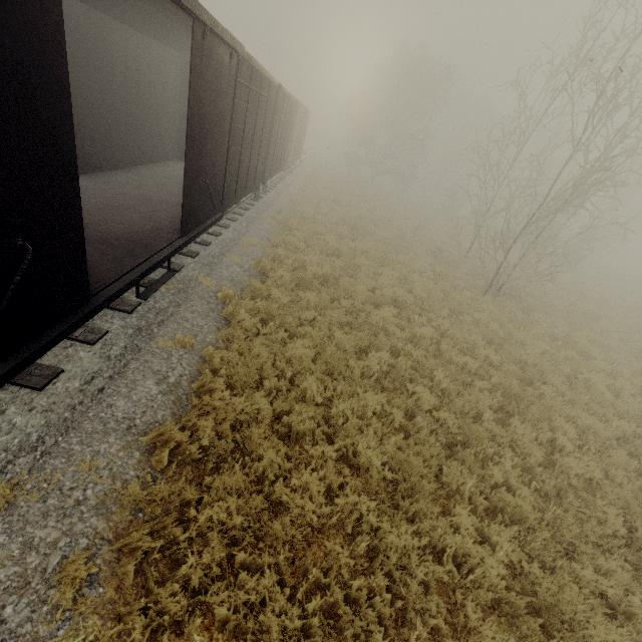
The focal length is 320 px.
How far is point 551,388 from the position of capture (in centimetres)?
819

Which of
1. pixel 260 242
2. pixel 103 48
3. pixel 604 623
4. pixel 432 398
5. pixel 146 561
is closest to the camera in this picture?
pixel 146 561

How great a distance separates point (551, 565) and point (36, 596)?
6103 mm

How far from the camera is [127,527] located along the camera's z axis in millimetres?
3502

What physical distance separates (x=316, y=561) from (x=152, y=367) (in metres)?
3.69

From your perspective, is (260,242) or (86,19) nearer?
(86,19)

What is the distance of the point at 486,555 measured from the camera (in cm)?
408

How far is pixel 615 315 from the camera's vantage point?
653 inches

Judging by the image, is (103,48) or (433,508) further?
(103,48)

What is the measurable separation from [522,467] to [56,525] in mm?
7145

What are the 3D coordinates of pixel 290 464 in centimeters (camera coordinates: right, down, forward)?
(-43, 202, 450)

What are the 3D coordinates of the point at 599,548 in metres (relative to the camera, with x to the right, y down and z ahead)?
(4.46, 3.64, 5.14)

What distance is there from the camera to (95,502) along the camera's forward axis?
11.3ft

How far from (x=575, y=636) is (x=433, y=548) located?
171cm

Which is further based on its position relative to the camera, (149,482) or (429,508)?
(429,508)

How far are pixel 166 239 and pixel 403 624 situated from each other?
6.80 m

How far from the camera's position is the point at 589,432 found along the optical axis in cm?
737

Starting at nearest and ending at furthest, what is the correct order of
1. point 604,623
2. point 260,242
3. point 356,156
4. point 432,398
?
1. point 604,623
2. point 432,398
3. point 260,242
4. point 356,156

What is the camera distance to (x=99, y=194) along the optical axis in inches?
282

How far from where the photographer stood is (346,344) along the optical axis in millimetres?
7387

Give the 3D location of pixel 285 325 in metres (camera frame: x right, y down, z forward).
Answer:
(-0.86, 0.11, 7.79)

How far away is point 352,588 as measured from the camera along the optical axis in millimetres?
3635

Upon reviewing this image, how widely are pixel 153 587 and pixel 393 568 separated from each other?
2.70 meters
